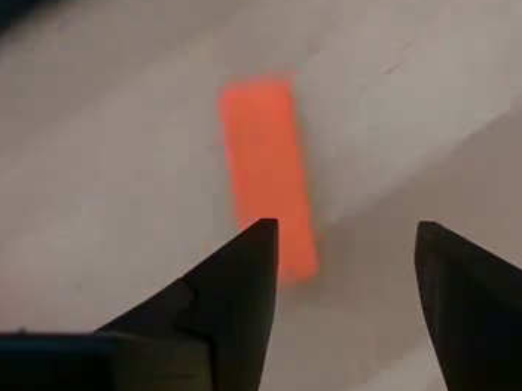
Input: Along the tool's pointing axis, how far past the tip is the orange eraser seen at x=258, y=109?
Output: 4.3 cm
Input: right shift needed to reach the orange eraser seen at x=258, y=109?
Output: no
